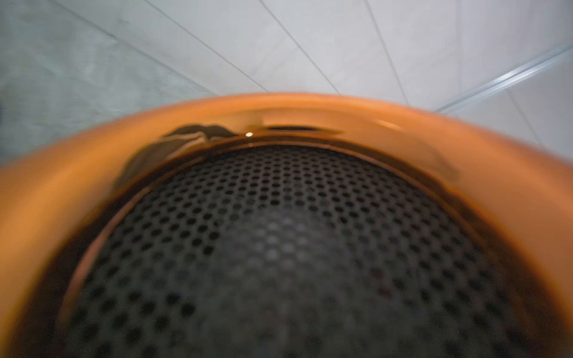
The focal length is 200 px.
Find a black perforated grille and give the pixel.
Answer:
(279,247)

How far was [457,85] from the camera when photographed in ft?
1.97

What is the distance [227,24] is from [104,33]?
0.20 m

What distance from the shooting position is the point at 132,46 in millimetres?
335

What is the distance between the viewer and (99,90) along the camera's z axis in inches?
10.95

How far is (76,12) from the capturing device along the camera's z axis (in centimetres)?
28.7

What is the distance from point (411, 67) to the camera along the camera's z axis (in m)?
0.53

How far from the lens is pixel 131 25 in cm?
34.6

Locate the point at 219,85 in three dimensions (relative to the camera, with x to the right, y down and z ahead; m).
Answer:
(-0.138, -0.217, 0.461)

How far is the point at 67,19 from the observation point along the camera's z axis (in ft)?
0.91

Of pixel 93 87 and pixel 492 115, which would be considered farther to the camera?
pixel 492 115

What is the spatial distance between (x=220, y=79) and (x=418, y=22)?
1.472 feet

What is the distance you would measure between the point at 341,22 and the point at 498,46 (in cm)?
43.4

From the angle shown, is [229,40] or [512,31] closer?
[229,40]

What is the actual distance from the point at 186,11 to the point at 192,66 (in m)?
0.08

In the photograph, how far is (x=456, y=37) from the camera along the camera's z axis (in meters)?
0.47

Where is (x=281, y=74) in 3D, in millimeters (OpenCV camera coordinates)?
(7, -261, 498)

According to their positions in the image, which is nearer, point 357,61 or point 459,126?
point 459,126
